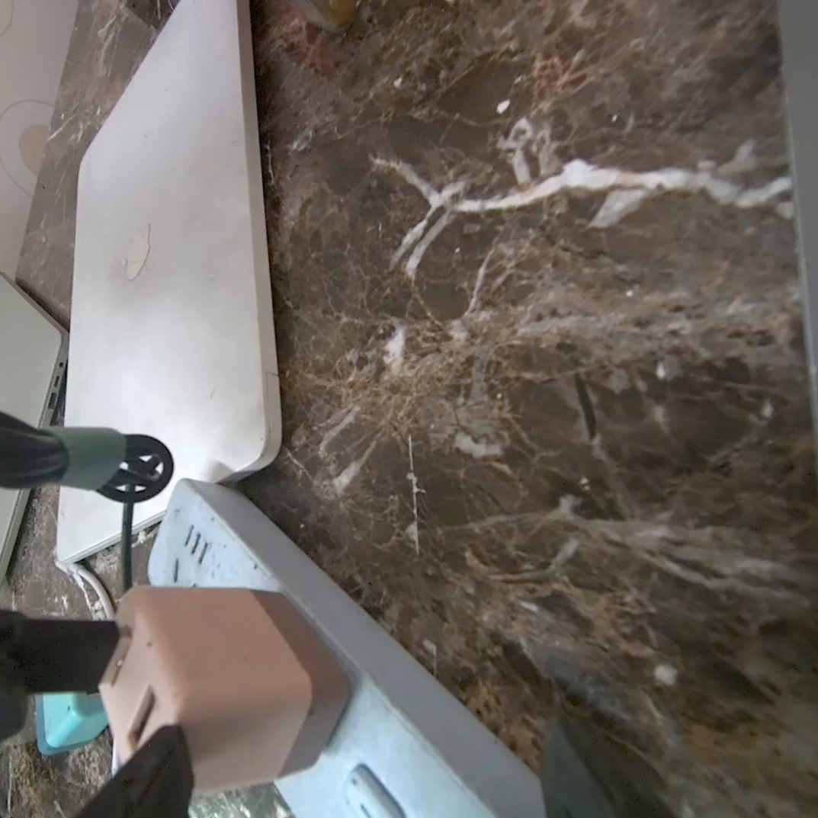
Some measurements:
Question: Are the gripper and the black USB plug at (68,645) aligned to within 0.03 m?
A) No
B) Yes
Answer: A

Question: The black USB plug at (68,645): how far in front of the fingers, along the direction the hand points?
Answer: 0.015 m

